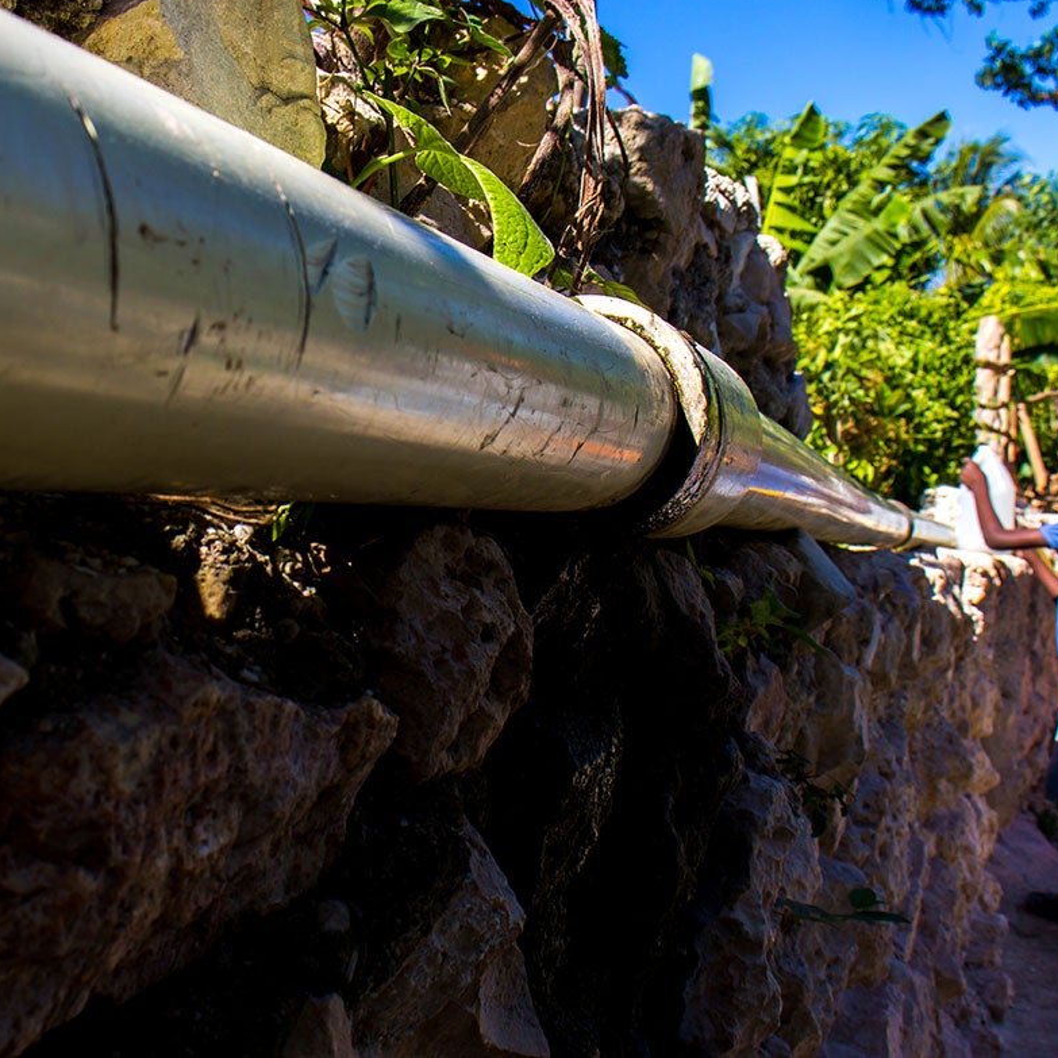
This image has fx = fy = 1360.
The plastic water container near (993, 492) has a width of 0.18 meters.
End to end, the plastic water container near (993, 492) spans about 0.29 meters.
As far as I can tell, the plastic water container near (993, 492) is 3.91 meters from the camera.
